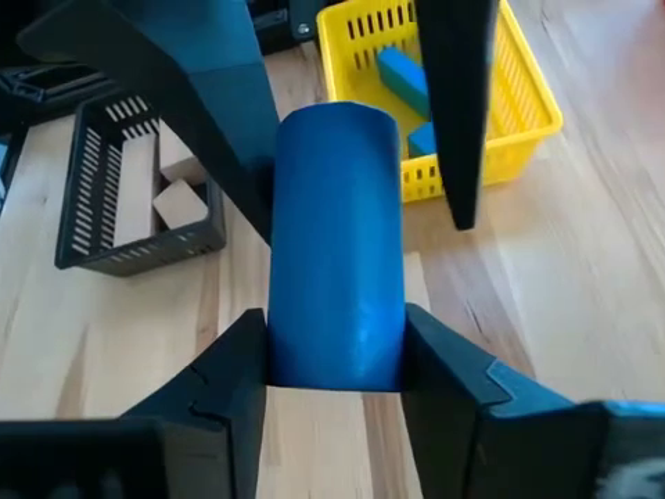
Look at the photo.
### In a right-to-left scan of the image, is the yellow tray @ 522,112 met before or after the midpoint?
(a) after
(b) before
b

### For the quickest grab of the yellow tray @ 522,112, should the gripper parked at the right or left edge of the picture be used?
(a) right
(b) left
a

